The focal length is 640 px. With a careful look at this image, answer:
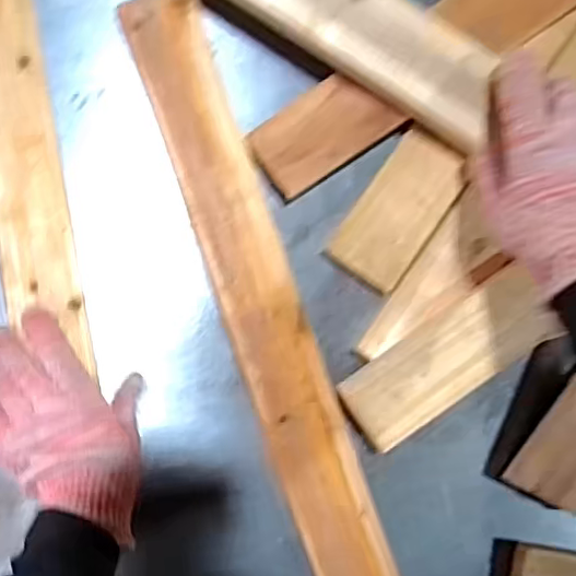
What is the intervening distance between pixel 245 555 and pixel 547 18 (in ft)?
1.511

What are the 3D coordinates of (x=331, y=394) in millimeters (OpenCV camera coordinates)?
(29, 83, 502)

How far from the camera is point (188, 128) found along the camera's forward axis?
49.0 centimetres

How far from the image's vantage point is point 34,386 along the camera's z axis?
1.359 feet

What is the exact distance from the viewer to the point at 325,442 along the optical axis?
498 mm

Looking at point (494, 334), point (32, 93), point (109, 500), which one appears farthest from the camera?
point (494, 334)

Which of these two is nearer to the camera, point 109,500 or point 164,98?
point 109,500

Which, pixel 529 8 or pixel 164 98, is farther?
pixel 529 8

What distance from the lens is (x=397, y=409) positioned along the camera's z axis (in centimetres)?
50.0

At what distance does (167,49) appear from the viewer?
48.6 centimetres

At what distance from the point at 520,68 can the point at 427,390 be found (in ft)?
0.746

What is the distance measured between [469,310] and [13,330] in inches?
13.23

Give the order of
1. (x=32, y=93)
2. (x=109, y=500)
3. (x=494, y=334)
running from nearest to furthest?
(x=109, y=500) < (x=32, y=93) < (x=494, y=334)

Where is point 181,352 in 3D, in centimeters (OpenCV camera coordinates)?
(-8.6, 5.3, 50.1)

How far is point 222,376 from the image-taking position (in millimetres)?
503

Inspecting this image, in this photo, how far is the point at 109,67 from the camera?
1.638 feet

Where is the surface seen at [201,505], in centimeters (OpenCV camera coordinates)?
(-6.7, 16.9, 47.8)

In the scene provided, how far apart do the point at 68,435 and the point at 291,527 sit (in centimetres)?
19.1

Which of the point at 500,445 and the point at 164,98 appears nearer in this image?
the point at 164,98

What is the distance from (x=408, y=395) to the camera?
0.503 meters

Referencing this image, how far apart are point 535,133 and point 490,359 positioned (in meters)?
0.160

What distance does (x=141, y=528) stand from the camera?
18.06 inches

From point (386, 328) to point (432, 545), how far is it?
0.177m
